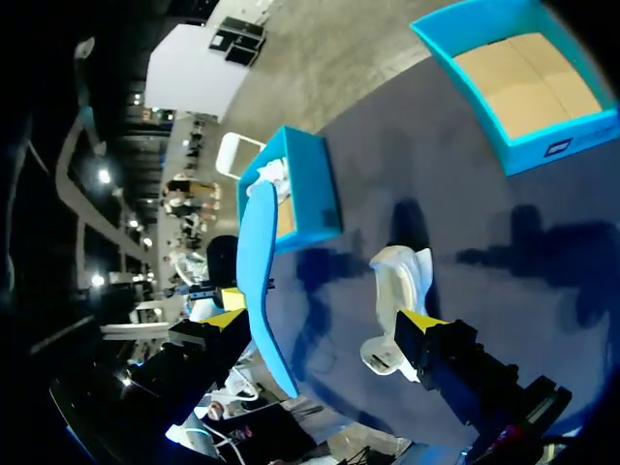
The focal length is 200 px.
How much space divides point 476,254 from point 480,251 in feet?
0.036

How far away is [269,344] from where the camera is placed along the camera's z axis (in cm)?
18.5

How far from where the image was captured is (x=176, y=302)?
15.424 feet

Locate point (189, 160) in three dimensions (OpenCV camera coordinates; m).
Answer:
(-4.484, -2.603, 5.384)

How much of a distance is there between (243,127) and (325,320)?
13.078ft

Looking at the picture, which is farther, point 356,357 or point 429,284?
point 356,357

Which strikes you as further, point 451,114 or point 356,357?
point 356,357

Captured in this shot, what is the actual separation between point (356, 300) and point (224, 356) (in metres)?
0.453

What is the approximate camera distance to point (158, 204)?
5.059 metres

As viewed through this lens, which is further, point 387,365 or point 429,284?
point 429,284

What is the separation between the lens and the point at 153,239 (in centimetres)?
496.2

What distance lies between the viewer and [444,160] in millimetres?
322

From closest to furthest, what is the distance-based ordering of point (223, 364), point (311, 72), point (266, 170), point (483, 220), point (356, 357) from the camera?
point (223, 364) < point (483, 220) < point (356, 357) < point (266, 170) < point (311, 72)

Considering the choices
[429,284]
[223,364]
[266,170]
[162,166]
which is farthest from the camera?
[162,166]

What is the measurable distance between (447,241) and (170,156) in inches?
295.29

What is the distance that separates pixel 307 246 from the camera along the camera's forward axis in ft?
2.094

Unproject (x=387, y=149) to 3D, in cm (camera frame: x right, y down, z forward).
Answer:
(14.4, -20.1, 41.7)

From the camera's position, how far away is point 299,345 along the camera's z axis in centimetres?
70.0

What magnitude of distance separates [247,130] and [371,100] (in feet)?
11.502

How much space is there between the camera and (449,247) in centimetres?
32.5

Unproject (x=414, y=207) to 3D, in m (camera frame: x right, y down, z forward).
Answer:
(0.182, -0.061, 0.379)

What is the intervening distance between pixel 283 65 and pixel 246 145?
157.5cm

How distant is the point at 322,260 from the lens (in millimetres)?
589
